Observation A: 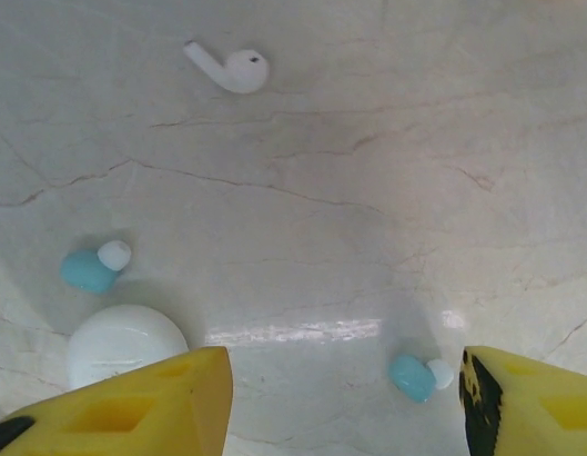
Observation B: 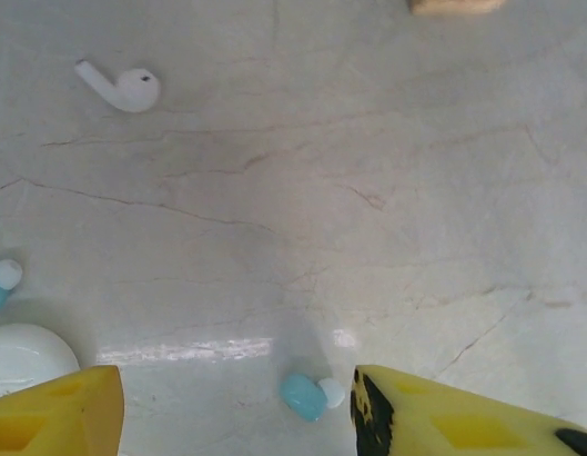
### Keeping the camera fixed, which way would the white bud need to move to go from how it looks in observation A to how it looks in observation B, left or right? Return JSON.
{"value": "left"}

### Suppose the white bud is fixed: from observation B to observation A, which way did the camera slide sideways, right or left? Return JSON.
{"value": "left"}

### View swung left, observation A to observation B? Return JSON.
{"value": "no"}

